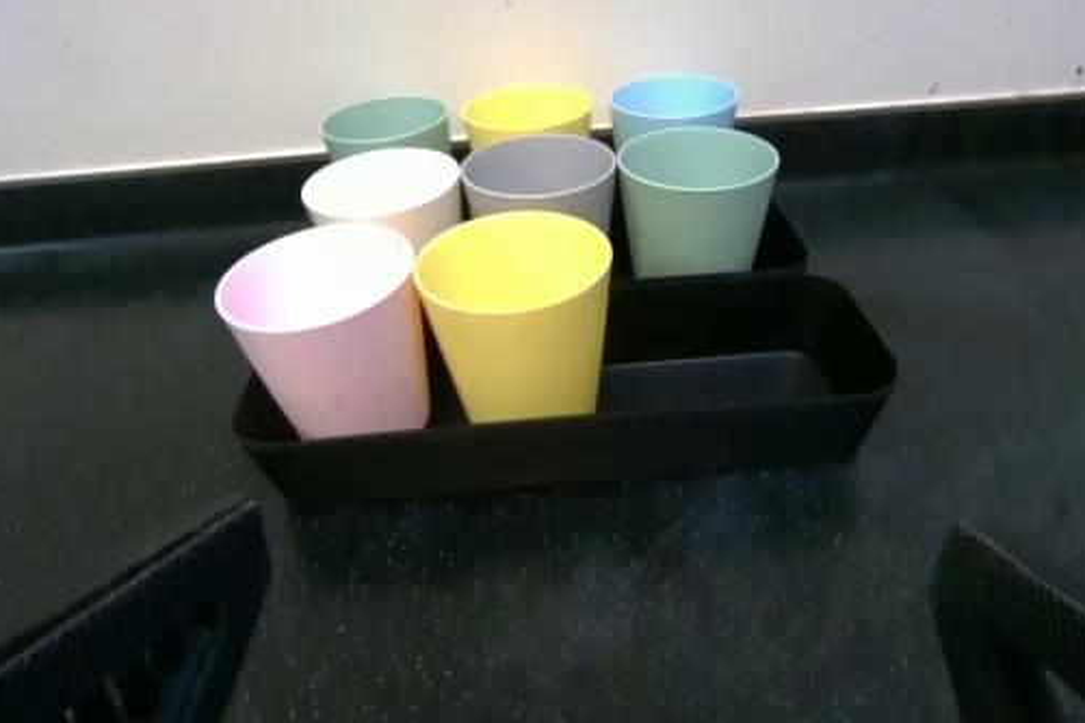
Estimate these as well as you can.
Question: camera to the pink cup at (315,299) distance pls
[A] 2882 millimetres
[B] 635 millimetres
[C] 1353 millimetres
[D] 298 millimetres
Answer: D

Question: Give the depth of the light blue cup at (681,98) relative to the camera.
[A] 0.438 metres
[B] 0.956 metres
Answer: A

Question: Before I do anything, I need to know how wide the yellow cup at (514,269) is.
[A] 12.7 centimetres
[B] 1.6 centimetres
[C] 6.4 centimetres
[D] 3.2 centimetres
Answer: C

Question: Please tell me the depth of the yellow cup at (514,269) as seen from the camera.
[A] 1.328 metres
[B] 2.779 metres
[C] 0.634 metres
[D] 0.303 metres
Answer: D

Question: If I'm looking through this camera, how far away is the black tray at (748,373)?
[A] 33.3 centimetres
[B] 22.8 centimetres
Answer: A

